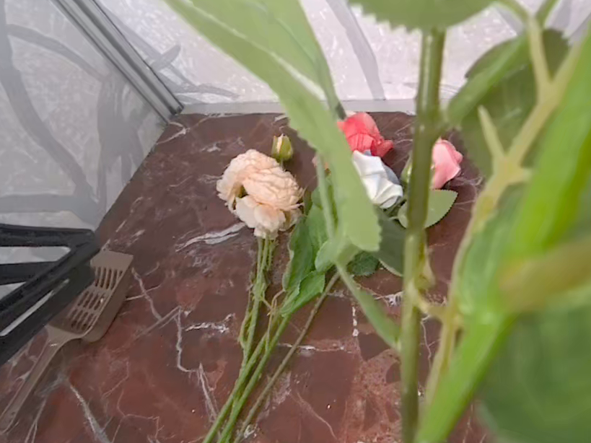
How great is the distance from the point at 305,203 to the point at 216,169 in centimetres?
17.6

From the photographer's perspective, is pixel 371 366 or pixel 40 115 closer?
pixel 371 366

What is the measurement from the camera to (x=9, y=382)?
2.111ft

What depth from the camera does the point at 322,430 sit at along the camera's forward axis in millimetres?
412

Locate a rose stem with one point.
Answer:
(410, 358)

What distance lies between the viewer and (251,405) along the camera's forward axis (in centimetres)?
46.0

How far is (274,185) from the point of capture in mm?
527

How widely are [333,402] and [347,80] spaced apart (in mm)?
383

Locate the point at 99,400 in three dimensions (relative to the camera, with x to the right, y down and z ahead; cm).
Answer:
(-19.0, 16.9, 55.7)

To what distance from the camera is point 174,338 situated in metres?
0.553

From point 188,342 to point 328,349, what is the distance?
16.3cm

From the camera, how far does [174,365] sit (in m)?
0.532

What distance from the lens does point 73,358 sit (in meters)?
0.613

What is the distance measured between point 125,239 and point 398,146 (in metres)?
0.376

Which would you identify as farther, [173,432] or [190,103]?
[190,103]

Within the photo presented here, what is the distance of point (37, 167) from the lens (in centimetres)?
74.1

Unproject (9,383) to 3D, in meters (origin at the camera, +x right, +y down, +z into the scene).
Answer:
(-0.313, 0.170, 0.641)

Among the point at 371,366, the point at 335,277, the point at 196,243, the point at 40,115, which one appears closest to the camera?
the point at 371,366
